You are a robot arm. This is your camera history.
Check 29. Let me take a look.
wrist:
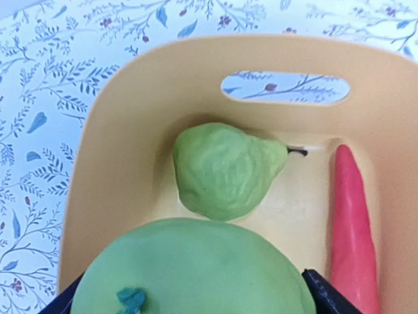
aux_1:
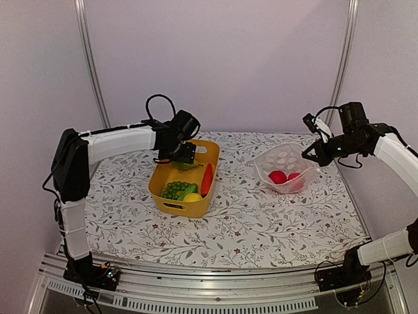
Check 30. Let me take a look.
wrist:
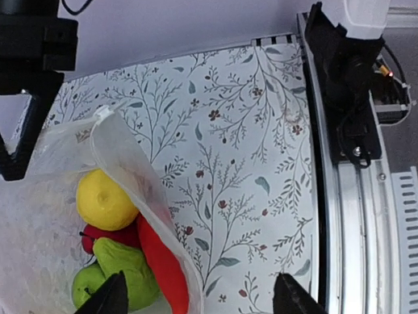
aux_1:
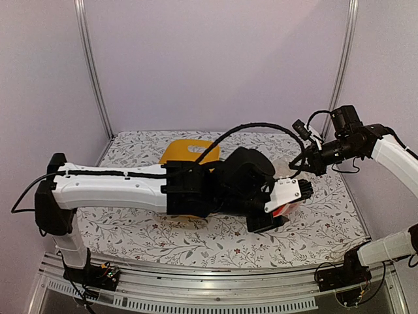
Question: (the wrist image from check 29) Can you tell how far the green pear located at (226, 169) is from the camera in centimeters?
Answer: 16.6cm

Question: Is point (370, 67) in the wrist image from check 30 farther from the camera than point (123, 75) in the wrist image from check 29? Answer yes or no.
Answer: yes

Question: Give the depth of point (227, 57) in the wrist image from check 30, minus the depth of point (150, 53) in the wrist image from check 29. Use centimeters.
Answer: 33.8cm

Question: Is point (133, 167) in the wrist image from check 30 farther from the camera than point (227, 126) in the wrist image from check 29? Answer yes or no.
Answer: yes

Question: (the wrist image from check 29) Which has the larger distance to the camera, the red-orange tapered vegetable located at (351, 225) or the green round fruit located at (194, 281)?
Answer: the red-orange tapered vegetable

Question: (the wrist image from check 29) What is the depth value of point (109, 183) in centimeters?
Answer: 14.6cm

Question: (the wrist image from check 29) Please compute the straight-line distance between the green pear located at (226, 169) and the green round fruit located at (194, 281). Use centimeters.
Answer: 10.6cm

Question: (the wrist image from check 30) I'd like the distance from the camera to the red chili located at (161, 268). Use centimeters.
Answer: 21.9cm

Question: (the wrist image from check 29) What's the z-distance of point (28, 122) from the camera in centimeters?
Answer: 26.8cm

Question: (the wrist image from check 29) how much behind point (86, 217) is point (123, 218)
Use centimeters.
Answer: 3.6cm

